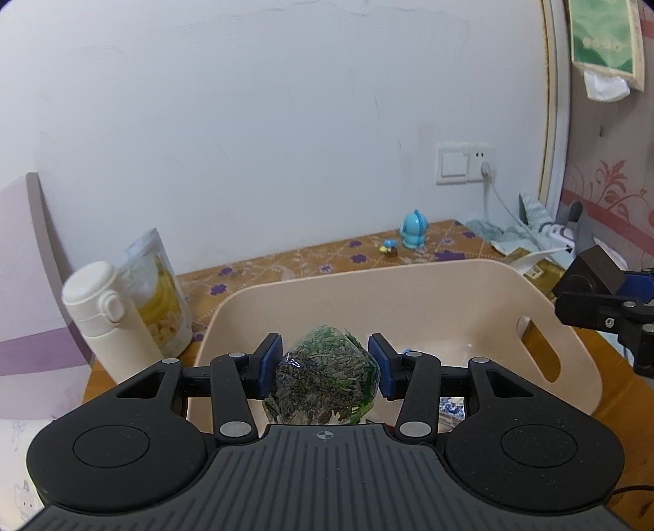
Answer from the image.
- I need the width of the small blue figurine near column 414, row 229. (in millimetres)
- 46 millimetres
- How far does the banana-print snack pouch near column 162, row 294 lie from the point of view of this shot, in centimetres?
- 34.1 centimetres
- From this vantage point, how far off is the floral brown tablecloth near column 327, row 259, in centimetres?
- 53.7 centimetres
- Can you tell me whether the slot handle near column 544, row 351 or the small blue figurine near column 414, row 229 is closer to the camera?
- The slot handle
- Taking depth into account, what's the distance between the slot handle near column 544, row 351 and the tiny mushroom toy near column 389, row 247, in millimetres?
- 308 millimetres
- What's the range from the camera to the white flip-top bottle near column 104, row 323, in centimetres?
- 20.3 centimetres
